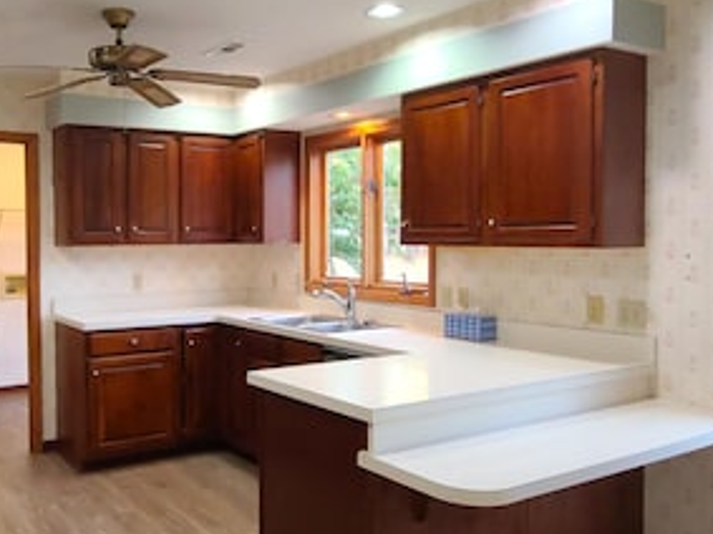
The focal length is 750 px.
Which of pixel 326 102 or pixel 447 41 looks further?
pixel 326 102

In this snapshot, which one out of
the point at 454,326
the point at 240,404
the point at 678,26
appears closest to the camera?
the point at 678,26

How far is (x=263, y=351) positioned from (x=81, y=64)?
1.94 m

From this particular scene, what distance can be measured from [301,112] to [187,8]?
45.3 inches

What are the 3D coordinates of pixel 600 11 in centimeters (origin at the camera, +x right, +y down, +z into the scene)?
(85, -91, 288)

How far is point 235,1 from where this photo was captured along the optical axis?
3195 mm

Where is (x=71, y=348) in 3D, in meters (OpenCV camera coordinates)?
(-1.68, 0.48, 4.23)

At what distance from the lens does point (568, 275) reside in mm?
3397

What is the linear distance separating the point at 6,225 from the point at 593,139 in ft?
16.5

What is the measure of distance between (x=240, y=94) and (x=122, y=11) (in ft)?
5.79

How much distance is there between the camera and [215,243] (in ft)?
16.0

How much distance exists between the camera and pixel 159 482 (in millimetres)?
4066

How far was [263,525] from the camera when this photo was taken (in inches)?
105

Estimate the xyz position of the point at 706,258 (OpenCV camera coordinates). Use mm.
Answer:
(1238, -32, 2994)

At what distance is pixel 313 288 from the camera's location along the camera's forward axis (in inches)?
191

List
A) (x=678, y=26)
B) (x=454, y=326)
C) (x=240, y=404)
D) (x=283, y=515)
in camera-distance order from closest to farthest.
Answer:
(x=283, y=515) < (x=678, y=26) < (x=454, y=326) < (x=240, y=404)

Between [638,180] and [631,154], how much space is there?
11 cm

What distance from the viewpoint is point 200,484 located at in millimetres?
4056

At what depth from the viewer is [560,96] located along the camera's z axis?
3.04m

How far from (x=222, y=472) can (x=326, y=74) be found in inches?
92.6

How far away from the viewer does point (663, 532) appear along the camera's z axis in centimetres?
312

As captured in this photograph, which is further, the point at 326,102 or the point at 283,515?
the point at 326,102

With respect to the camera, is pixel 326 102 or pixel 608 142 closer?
pixel 608 142
